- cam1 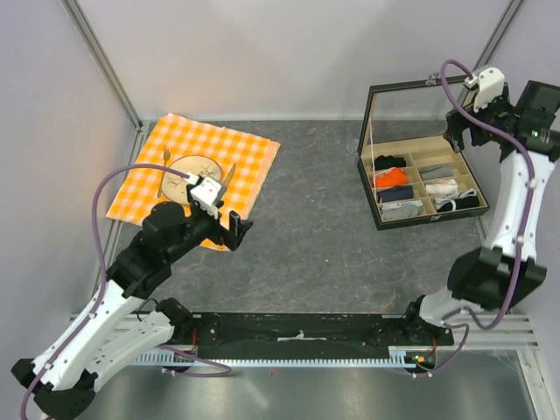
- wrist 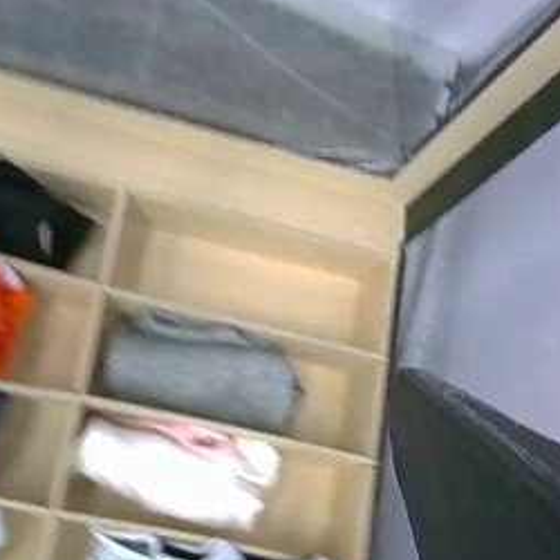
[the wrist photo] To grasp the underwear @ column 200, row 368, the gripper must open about five centimetres.
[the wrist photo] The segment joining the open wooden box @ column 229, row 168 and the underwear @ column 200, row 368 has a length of eleven centimetres.
